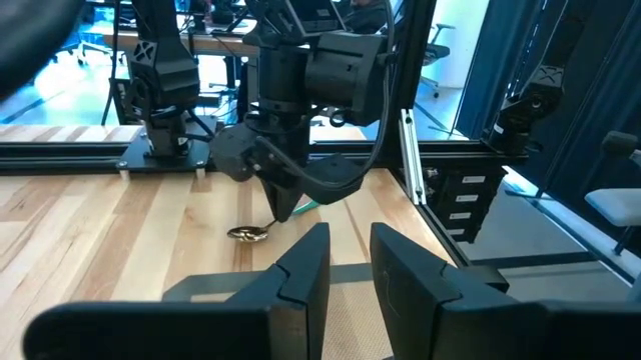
Query: Would the gripper still be short of the gold spoon at 247,234 after advancing 0.12m in the direction it points?
Result: Yes
Query: Looking down from my wrist, is the gold spoon at 247,234 off to my left?
Result: Yes
